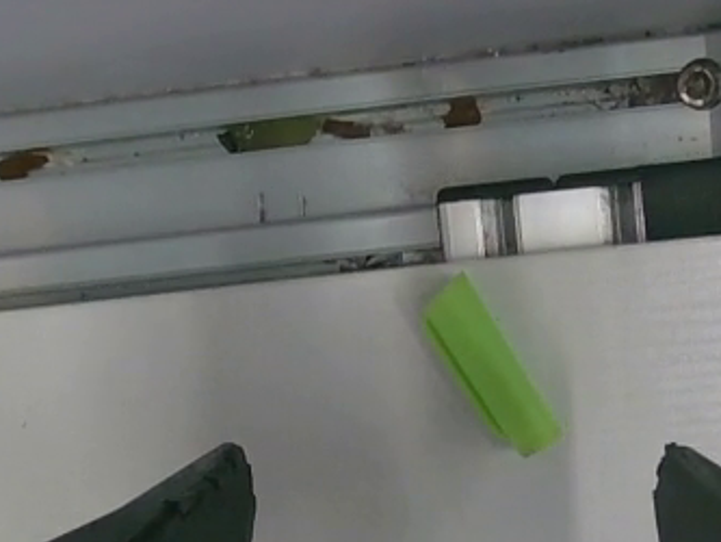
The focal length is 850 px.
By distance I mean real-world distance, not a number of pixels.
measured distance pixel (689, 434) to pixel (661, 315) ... 28 millimeters
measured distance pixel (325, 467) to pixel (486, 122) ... 100 millimeters
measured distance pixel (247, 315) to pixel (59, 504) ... 65 millimeters
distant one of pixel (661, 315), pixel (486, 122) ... pixel (486, 122)
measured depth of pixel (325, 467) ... 194 millimeters
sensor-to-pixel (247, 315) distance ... 195 millimeters
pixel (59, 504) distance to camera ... 204 millimeters
